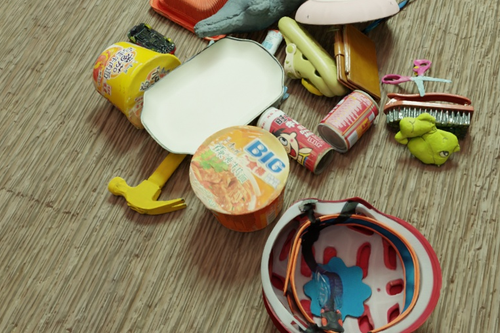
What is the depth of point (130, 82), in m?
1.01
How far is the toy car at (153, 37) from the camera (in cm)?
117.3
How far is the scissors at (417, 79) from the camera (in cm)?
106.3
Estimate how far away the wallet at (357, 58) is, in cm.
107.2
